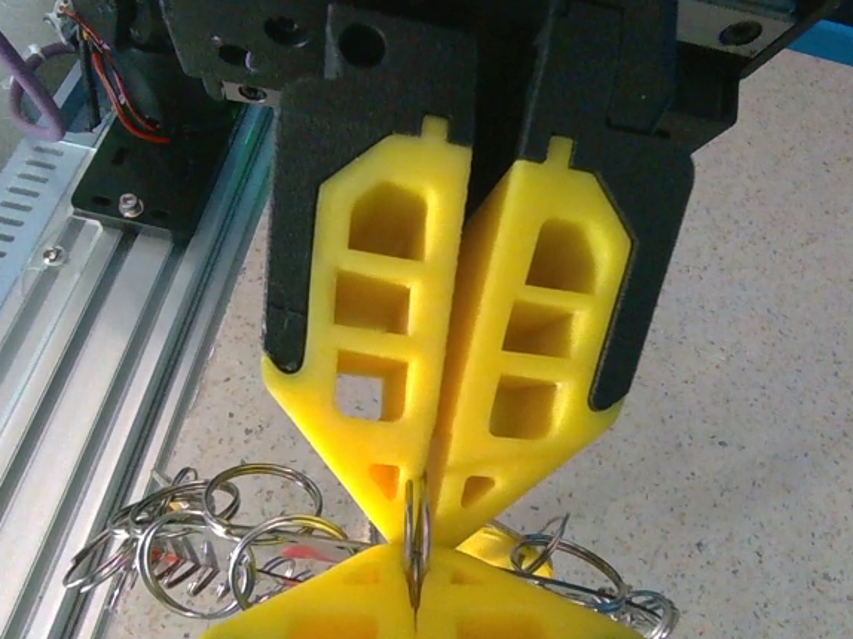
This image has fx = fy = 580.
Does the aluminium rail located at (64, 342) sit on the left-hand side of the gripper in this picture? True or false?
True

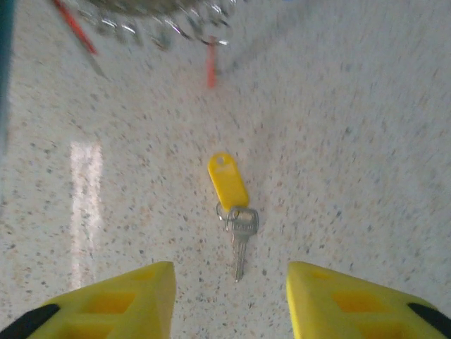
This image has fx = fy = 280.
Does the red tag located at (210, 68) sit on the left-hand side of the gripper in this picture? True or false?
True

